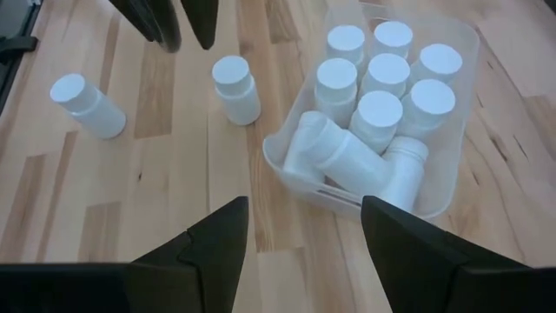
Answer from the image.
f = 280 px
If you had to point to where the bottle located at [89, 107] isn't, would you point left or right of centre?
Answer:
Right.
Suppose a robot must pull the bottle located at [89, 107], not push it, so it ends up further off-centre in the image. Which side of the bottle located at [89, 107] should the gripper hold, left or right?
Answer:
Left.
